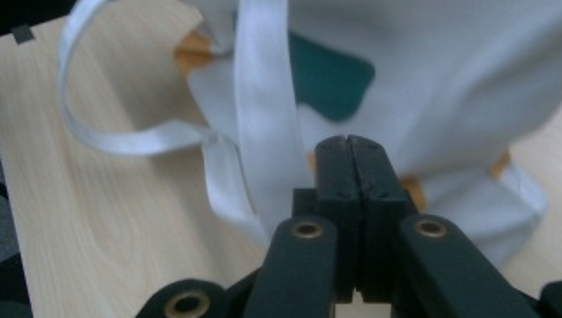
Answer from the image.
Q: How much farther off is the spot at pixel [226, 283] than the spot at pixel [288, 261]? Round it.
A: The spot at pixel [226, 283] sits 0.19 meters further back.
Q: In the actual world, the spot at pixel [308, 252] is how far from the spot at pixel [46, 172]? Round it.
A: Around 0.34 meters.
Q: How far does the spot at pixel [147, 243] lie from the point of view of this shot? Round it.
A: 0.28 meters or so.
